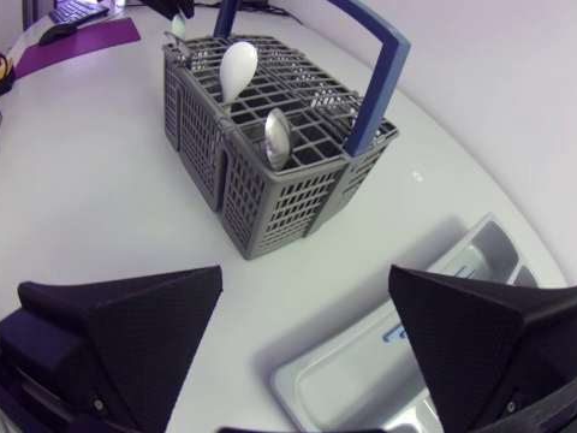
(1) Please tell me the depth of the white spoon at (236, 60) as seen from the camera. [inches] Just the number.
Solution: 6.6
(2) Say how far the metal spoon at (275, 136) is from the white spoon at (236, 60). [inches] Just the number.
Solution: 3.0
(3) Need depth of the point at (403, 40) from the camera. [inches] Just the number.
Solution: 4.9
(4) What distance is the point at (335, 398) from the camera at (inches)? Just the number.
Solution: 7.5
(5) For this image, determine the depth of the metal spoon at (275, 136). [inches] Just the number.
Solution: 5.6
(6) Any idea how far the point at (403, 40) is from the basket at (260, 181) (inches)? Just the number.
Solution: 4.9
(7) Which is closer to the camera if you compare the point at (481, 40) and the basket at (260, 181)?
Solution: basket at (260, 181)
